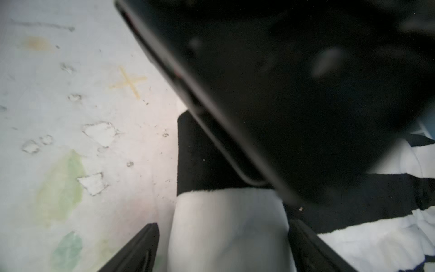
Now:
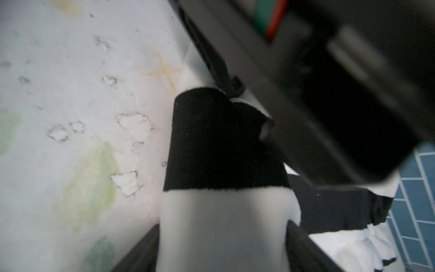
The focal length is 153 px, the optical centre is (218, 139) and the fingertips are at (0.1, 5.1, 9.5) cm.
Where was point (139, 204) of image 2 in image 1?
[105, 202]
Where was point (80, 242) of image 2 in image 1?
[50, 237]
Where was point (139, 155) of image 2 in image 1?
[104, 158]
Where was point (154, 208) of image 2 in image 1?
[121, 204]
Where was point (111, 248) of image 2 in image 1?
[79, 242]
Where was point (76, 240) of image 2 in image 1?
[46, 235]
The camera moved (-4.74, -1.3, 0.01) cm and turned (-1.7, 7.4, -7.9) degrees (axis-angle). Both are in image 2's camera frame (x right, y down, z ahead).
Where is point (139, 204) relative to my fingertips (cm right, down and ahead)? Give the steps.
Same point in image 1: (105, 202)
Lens distortion: small
Without the rotation = (105, 202) rotated by (1.7, -7.4, 7.9) degrees = (64, 185)
Disparity in x = 64 - 139 = -75 px
Pixels from centre = 64 - 218 = -154 px
Depth = (focal length × move right - pixels from centre × move ahead) / disparity = (153 × (-4.74) - (-154) × 0.01) / (-75) = (-725.22 - (-1.54)) / (-75) = -723.68 / (-75) = 9.6 cm
Right of the camera ≈ -5.0 cm
Down from the camera ≈ 3.8 cm
Offset = (right, down, depth) - fingertips = (-5.0, 3.8, 9.6) - (0.1, 5.1, 9.5) = (-5.1, -1.3, 0.1) cm
Between the fingers? no
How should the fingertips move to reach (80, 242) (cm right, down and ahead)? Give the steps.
Same point in image 1: (50, 237)
Lens distortion: small
Without the rotation = (50, 237) rotated by (1.7, -7.4, 7.9) degrees = (-12, 218)
Disparity in x = -12 - 80 = -92 px
Pixels from centre = -12 - 218 = -230 px
Depth = (focal length × move right - pixels from centre × move ahead) / disparity = (153 × (-4.74) - (-230) × 0.01) / (-92) = (-725.22 - (-2.3)) / (-92) = -722.92 / (-92) = 7.9 cm
Right of the camera ≈ -7.1 cm
Down from the camera ≈ 5.0 cm
Offset = (right, down, depth) - fingertips = (-7.1, 5.0, 7.9) - (0.1, 5.1, 9.5) = (-7.2, -0.1, -1.6) cm
Between the fingers? no
